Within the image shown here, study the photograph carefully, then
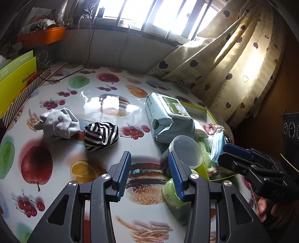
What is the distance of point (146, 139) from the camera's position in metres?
0.26

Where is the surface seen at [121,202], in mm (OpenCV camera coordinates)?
(-44, 123, 149)

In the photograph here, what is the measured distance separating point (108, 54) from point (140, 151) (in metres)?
0.54

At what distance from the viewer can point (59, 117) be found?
0.17 metres

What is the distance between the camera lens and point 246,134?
76.9 centimetres

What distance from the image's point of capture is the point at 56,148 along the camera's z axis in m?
0.17

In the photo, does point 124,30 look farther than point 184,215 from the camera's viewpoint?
Yes

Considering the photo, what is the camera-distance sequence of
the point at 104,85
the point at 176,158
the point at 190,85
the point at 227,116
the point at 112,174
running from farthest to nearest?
1. the point at 227,116
2. the point at 190,85
3. the point at 104,85
4. the point at 176,158
5. the point at 112,174

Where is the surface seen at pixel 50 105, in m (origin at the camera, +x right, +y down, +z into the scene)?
(-0.264, -0.056, 0.222)

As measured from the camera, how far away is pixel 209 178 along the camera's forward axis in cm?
20.9

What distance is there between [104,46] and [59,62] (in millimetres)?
267

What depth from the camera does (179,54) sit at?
20.11 inches

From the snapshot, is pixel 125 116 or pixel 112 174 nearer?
pixel 112 174

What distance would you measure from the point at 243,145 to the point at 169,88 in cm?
88.6

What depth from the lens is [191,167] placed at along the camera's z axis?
0.566ft

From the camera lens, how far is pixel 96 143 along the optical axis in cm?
17.7

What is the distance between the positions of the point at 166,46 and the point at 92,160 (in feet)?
2.04

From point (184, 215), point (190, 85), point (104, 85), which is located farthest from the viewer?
point (190, 85)

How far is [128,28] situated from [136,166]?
2.024 ft

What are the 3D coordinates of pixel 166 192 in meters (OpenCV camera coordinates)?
(0.029, 0.109, 0.163)

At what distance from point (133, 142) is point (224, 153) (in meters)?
0.18

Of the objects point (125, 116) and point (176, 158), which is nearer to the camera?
point (176, 158)

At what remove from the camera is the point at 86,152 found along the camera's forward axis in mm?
189
